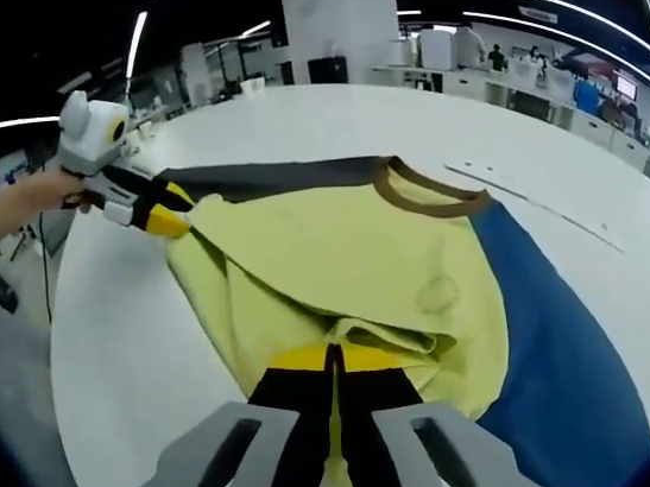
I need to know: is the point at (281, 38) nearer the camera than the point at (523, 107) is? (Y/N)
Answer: N
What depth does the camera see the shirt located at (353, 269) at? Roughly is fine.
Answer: 193 millimetres
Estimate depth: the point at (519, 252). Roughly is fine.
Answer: 172 millimetres
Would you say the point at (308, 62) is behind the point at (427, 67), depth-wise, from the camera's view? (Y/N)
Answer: Y
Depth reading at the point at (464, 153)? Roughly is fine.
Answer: 329 millimetres
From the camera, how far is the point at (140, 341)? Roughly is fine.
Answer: 161 millimetres
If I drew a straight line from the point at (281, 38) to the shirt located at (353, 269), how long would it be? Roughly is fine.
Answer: 3631 millimetres
